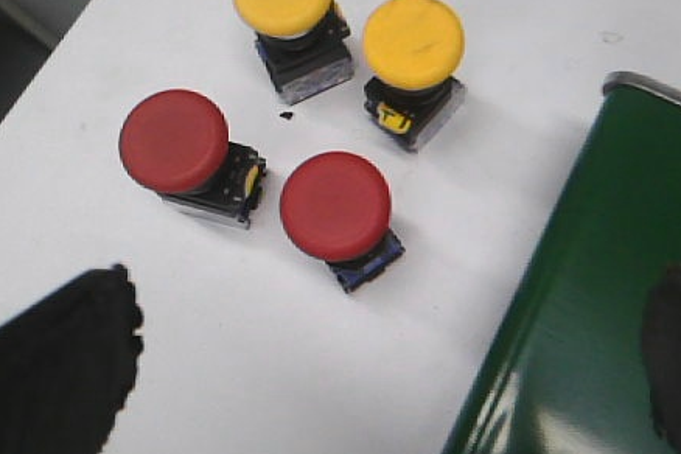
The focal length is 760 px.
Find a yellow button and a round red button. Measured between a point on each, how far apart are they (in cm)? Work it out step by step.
Yellow button: pixel (412, 34), depth ≈ 27.8 cm
Round red button: pixel (173, 136), depth ≈ 26.8 cm
Difference across the image ≈ 9.2 cm
Depth difference = 27.8 - 26.8 = 1.0 cm
Straight-line distance = √(difference across the image² + depth difference²) = √(9.2² + 1.0²) = 9.3 cm
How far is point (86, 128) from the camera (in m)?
0.350
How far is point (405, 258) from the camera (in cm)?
32.5
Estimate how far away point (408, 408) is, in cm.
30.5
